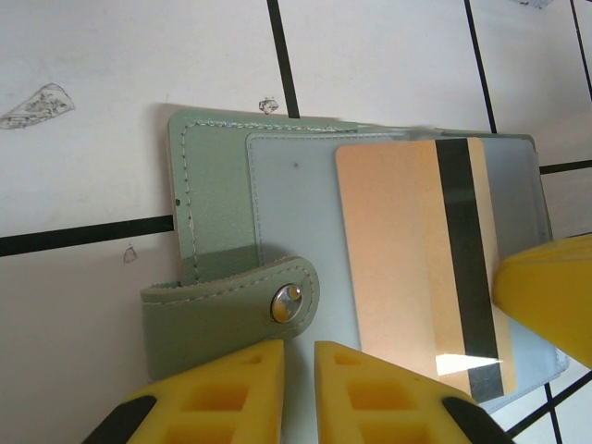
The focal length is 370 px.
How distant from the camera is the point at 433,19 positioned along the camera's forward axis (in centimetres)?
14.8

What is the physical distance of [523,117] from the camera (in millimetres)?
171

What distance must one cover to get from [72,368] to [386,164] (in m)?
0.10

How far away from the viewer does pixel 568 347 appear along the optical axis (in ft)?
0.33

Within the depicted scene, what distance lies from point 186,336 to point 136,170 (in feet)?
0.14

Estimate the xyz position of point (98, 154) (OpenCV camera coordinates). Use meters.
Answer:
(-0.046, -0.016, 0.085)

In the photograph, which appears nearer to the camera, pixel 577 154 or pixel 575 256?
pixel 575 256

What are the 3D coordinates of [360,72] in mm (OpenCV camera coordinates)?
(23, -52, 126)

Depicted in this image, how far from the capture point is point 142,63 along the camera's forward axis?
92 millimetres

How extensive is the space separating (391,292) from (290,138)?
0.178 ft

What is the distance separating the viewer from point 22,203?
0.08m

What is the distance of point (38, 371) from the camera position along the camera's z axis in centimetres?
7.5

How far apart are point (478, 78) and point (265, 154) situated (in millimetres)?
116

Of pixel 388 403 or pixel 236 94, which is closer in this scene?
pixel 388 403

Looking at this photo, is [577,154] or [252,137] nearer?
[252,137]

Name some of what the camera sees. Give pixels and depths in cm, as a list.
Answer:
- peach credit card (399, 259): 11.1 cm
- metal snap (289, 302): 8.9 cm
- grey-green card holder (217, 185): 9.1 cm

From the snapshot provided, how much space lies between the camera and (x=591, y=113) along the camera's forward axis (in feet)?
0.67

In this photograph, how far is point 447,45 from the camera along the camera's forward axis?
0.493ft
